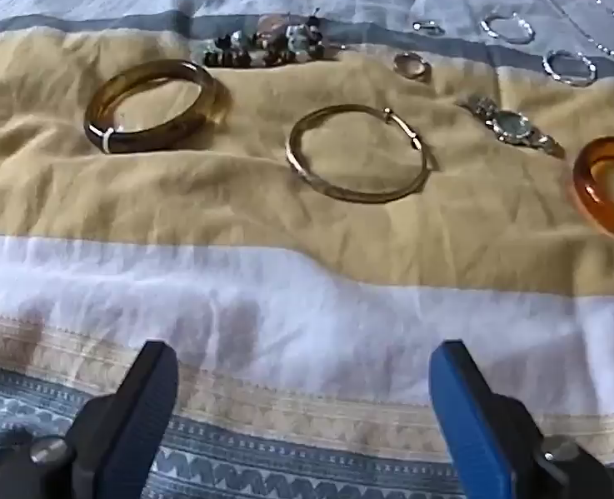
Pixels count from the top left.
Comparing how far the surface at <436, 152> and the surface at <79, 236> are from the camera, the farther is the surface at <436, 152>.
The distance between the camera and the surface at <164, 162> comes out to 22.5 cm.
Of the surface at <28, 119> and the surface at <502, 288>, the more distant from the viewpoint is the surface at <28, 119>.
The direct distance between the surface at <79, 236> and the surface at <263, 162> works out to 9.0 cm.
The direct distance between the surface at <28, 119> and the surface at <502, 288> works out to 25.9 cm.
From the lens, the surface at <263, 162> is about 23.5 cm away.
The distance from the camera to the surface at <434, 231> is 21.2 cm.
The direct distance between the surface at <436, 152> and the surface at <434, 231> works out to 5.5 cm.
